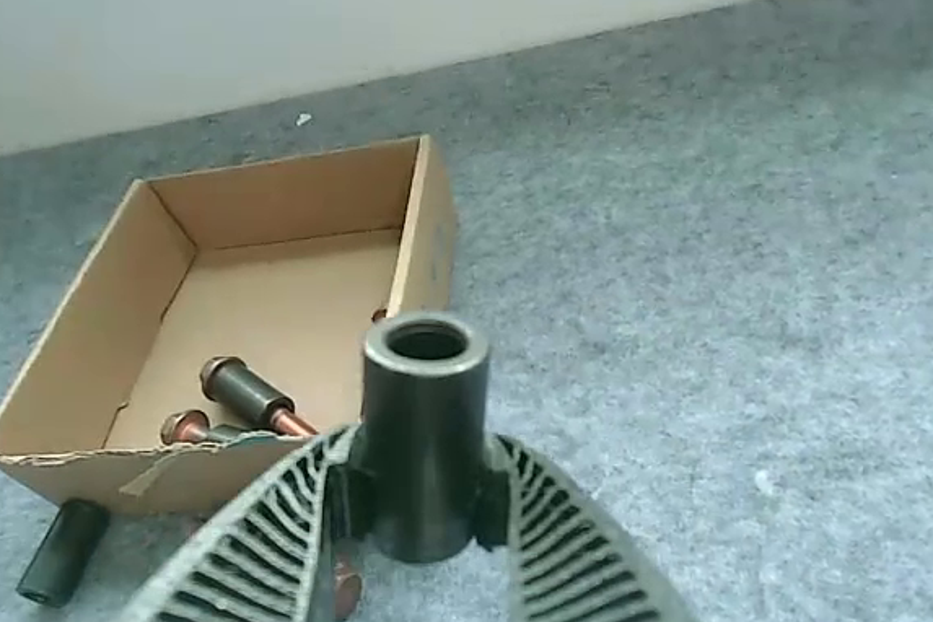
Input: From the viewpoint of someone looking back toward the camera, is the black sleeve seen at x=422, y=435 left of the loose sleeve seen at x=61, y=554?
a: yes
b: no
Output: a
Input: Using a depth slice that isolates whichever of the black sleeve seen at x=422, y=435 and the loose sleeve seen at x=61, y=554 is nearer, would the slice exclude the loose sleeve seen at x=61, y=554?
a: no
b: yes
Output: b
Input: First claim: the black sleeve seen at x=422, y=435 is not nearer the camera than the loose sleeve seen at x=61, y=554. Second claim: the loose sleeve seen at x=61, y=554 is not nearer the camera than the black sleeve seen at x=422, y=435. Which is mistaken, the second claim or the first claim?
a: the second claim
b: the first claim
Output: b
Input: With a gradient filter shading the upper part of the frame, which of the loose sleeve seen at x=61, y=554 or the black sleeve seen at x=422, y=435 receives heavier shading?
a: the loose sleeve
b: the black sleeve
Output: b
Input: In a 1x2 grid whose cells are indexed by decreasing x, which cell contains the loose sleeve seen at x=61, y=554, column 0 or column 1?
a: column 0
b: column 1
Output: b
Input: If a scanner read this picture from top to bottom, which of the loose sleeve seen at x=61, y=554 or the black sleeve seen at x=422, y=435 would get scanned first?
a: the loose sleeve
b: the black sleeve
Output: b
